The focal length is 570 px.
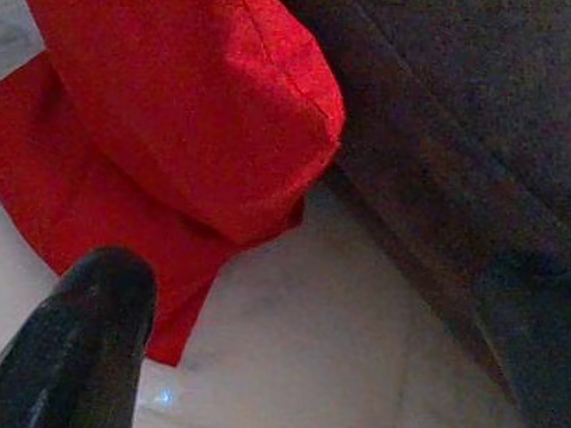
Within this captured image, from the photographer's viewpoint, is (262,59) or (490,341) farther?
(262,59)

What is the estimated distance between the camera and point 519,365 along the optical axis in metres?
0.090

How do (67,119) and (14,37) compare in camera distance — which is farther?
(14,37)

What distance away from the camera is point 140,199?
22.15 inches

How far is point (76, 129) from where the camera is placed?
570 mm

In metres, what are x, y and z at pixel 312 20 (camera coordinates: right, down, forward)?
(0.014, -0.100, 0.302)

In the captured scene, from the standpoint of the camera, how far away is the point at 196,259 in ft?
1.911

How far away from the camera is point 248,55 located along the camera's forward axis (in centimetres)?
30.2

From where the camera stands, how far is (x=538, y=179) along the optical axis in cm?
28.7

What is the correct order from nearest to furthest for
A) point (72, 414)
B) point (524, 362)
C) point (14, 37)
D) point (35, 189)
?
point (72, 414)
point (524, 362)
point (35, 189)
point (14, 37)

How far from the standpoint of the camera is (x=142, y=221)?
0.565m

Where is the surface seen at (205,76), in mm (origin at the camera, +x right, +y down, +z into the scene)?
(-45, -77, 319)

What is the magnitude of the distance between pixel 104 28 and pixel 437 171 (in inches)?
8.64

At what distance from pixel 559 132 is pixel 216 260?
0.386 metres

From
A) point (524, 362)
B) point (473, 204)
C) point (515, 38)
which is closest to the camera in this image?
point (524, 362)

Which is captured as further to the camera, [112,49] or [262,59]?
[112,49]

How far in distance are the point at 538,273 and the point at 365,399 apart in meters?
0.605

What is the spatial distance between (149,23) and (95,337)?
0.959 feet

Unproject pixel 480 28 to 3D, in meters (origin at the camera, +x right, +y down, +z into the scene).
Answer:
(0.089, -0.085, 0.273)

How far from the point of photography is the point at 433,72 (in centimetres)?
28.6

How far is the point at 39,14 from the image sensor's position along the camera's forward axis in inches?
16.49

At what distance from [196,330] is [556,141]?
1.520 feet

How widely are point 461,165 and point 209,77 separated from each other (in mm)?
144
